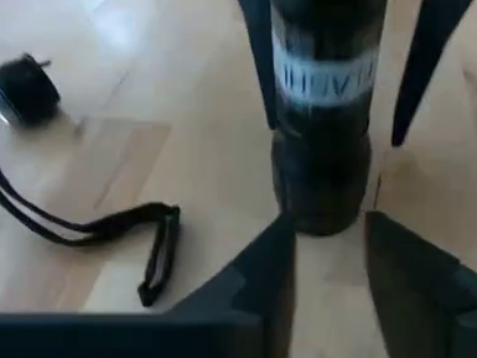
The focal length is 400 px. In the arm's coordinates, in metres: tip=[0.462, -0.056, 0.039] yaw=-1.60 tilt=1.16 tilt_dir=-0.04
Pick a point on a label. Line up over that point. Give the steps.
Label: pixel (317, 82)
Going straight down, the gripper lands at: (323, 289)
Offset right in the picture ≈ -0.006 m
Offset up in the picture ≈ 0.020 m
Picture right, in the arm's axes = (cos(yaw), sin(yaw)) = (cos(-1.60), sin(-1.60)) = (-0.029, -1.000)
Picture up, in the arm's axes = (-sin(yaw), cos(yaw)) = (1.000, -0.029)
Move = offset right * picture right + offset up * picture up = -0.006 * (-0.029, -1.000) + 0.020 * (1.000, -0.029) = (0.020, 0.005) m
Target = tip + move = (0.462, -0.056) + (0.020, 0.005) = (0.482, -0.051) m
Distance to move = sqrt(0.020^2 + 0.005^2) = 0.021 m
Lined up before moving (within 0.02 m)? 0.021 >= 0.02, so no
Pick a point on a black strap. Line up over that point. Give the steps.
Black strap: pixel (105, 229)
Going straight down, the gripper lands at: (323, 289)
Offset right in the picture ≈ -0.079 m
Offset up in the picture ≈ 0.023 m
Picture right, in the arm's axes = (cos(yaw), sin(yaw)) = (cos(-1.60), sin(-1.60)) = (-0.029, -1.000)
Picture up, in the arm's axes = (-sin(yaw), cos(yaw)) = (1.000, -0.029)
Move = offset right * picture right + offset up * picture up = -0.079 * (-0.029, -1.000) + 0.023 * (1.000, -0.029) = (0.025, 0.078) m
Target = tip + move = (0.462, -0.056) + (0.025, 0.078) = (0.487, 0.022) m
Distance to move = sqrt(0.025^2 + 0.078^2) = 0.082 m
Lined up before moving (within 0.02 m)? 0.082 >= 0.02, so no
